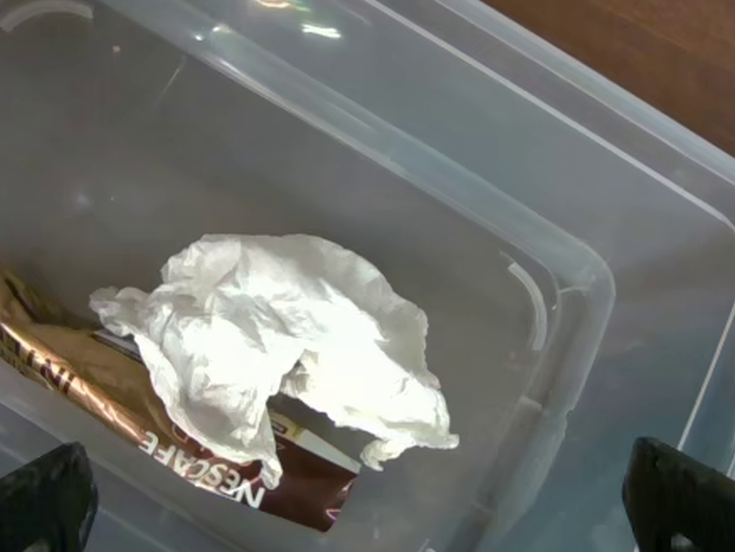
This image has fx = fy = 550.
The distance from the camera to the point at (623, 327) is 22.3 centimetres.
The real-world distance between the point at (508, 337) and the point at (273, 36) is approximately 16.1 centimetres.
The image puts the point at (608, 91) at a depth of 15.3 centimetres.
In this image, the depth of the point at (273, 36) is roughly 22.6 centimetres.
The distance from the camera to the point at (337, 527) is 21.3 centimetres.
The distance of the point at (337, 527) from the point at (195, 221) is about 13.7 centimetres.
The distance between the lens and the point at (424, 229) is 24.1 centimetres.
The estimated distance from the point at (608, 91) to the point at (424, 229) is 10.3 centimetres.
